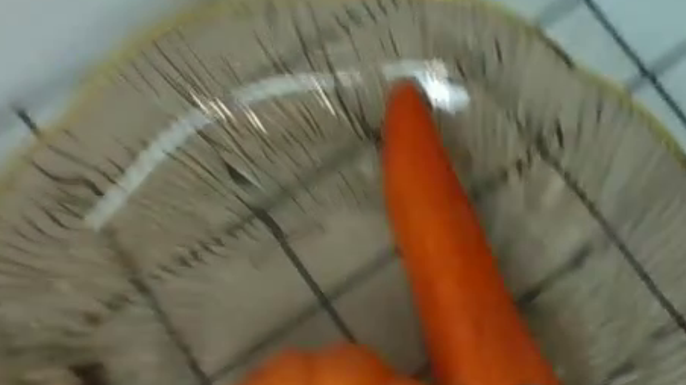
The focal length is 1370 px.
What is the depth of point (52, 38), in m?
0.451
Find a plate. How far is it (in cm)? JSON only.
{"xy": [181, 243], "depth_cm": 44.8}
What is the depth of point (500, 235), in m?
0.464
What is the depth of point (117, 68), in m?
0.428
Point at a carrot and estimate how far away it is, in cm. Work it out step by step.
Pixel: (484, 352)
Edges: (417, 310), (499, 272)
Size in pixels = sqrt((499 - 417)^2 + (310 - 272)^2) = 90 px
Real size: about 2.9 cm
Distance = focal length * real size / size in pixels = 1370 * 2.9 / 90 = 44.1 cm
